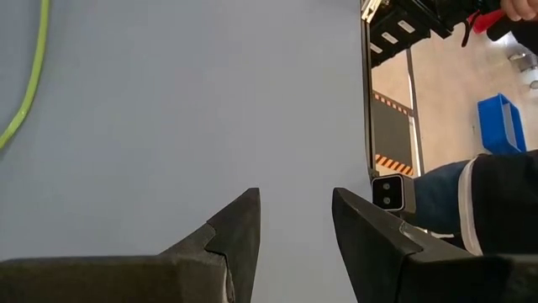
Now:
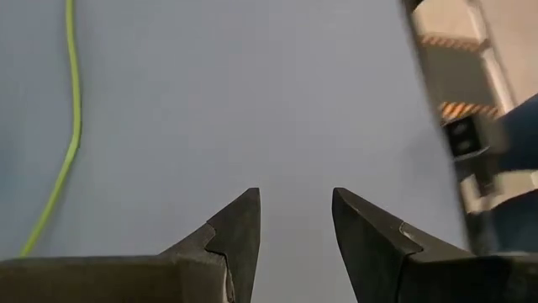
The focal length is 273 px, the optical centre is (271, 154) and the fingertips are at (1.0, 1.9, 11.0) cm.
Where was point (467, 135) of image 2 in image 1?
[390, 192]
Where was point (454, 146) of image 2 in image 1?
[377, 199]
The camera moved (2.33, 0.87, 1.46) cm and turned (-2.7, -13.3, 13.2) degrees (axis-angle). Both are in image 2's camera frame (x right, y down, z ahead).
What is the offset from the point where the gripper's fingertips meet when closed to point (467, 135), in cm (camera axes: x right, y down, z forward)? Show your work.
Same point in image 1: (390, 192)
Lens distortion: small, but the point shifts too little to triangulate reliably
Depth ≈ 27.7 cm
Right of the camera ≈ 20.1 cm
Down from the camera ≈ -2.0 cm
Offset = (right, down, depth) − fingertips = (20.1, -2.0, 27.7) − (1.0, 1.9, 11.0) = (19.1, -3.9, 16.7) cm
Would the fingertips close on that exact spot? no
